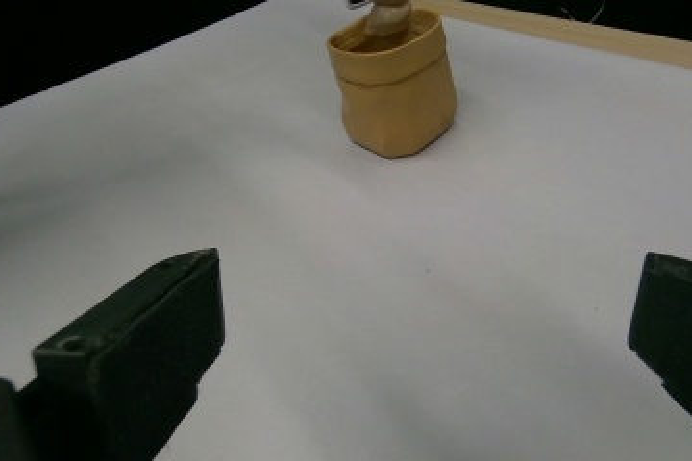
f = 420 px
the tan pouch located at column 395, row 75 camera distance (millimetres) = 253
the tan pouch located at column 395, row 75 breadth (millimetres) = 74
